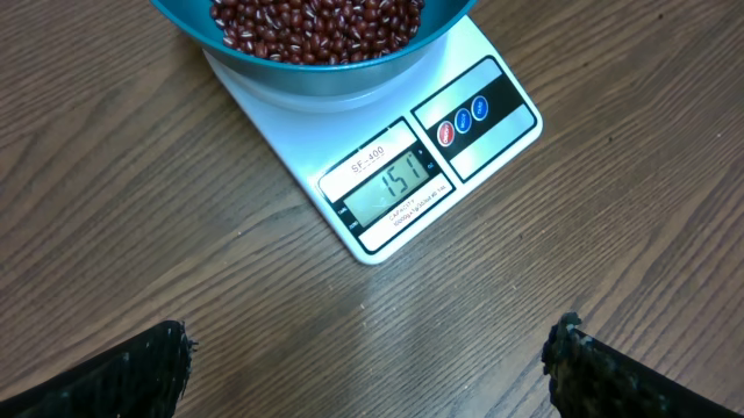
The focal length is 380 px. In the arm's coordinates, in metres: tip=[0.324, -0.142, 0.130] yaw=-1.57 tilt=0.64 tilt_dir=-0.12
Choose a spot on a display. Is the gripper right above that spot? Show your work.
Display: at (403, 174)
Going straight down, the gripper lands at: (352, 304)
Gap right in the image ≈ 0.029 m
Gap up in the image ≈ 0.078 m
Image right, in the arm's axes = (cos(yaw), sin(yaw)) = (cos(-1.57), sin(-1.57)) = (0.001, -1.000)
Image up, in the arm's axes = (-sin(yaw), cos(yaw)) = (1.000, 0.001)
Move = gap right * image right + gap up * image up = 0.029 * (0.001, -1.000) + 0.078 * (1.000, 0.001) = (0.078, -0.029) m
Goal = tip + move = (0.324, -0.142) + (0.078, -0.029) = (0.402, -0.171) m
Length of the move = sqrt(0.078^2 + (-0.029)^2) = 0.083 m
Lined up (within 0.02 m)? 0.083 >= 0.02, so no
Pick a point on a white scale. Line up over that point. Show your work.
White scale: at (388, 150)
Going straight down, the gripper lands at: (352, 304)
Gap right in the image ≈ 0.020 m
Gap up in the image ≈ 0.092 m
Image right, in the arm's axes = (cos(yaw), sin(yaw)) = (cos(-1.57), sin(-1.57)) = (0.001, -1.000)
Image up, in the arm's axes = (-sin(yaw), cos(yaw)) = (1.000, 0.001)
Move = gap right * image right + gap up * image up = 0.020 * (0.001, -1.000) + 0.092 * (1.000, 0.001) = (0.092, -0.020) m
Goal = tip + move = (0.324, -0.142) + (0.092, -0.020) = (0.416, -0.162) m
Length of the move = sqrt(0.092^2 + (-0.020)^2) = 0.094 m
Lined up before the move (within 0.02 m)? 0.094 >= 0.02, so no
